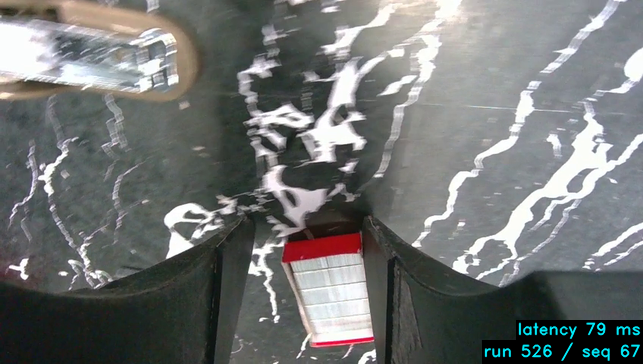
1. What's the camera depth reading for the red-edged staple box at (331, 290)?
6.3 inches
